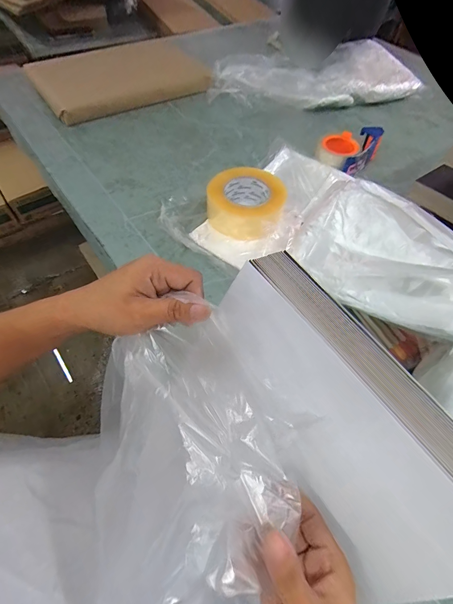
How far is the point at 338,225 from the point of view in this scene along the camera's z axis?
44.2cm

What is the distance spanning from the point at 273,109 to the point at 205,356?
0.771 m

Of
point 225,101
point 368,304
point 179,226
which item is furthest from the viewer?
point 225,101

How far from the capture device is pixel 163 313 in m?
0.238

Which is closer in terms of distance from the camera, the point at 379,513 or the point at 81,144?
the point at 379,513

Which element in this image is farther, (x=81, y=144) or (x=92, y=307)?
(x=81, y=144)

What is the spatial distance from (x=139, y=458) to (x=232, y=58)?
1.007m

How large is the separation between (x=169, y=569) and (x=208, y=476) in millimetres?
57

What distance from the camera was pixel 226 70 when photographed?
2.808 ft

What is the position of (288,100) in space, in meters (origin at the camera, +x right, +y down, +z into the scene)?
(0.160, -0.517, 0.791)

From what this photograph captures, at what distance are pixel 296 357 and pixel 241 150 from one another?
590mm

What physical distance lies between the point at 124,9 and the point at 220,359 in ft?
6.936

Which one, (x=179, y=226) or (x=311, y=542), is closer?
(x=311, y=542)

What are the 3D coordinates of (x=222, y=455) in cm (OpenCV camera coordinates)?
(-0.3, 10.9, 21.9)

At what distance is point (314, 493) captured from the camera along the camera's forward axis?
0.249 m

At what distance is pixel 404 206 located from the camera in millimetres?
418

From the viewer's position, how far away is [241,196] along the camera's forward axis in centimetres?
57.9

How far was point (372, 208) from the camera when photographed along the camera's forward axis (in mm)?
414

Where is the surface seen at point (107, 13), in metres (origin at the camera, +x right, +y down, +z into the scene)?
(-0.599, -1.450, 1.545)

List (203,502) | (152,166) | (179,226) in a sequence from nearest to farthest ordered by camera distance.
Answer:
1. (203,502)
2. (179,226)
3. (152,166)

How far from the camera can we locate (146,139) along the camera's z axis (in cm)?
72.8

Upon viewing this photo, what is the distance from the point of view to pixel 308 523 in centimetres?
23.1

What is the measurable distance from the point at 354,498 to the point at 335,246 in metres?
0.306
